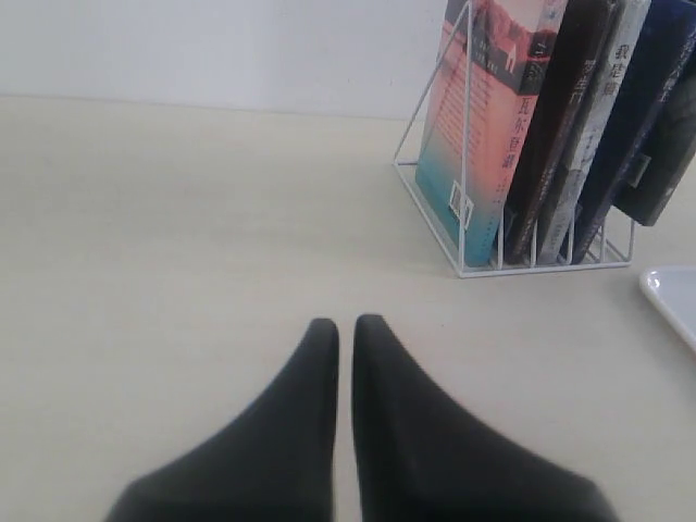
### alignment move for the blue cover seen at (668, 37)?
right by 0.222 metres, up by 0.070 metres

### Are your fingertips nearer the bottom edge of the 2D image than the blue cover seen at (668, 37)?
yes

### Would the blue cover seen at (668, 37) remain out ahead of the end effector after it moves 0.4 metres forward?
no

